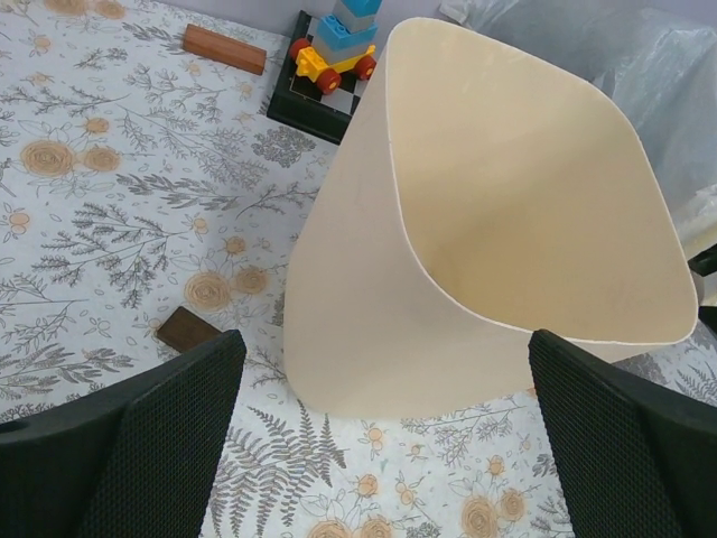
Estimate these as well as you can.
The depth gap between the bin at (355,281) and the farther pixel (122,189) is 7.6 inches.
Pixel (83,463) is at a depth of 3.0 inches.
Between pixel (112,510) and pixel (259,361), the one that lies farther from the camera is pixel (259,361).
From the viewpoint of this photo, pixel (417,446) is 17.6 inches away.
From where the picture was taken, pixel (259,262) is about 18.6 inches away.
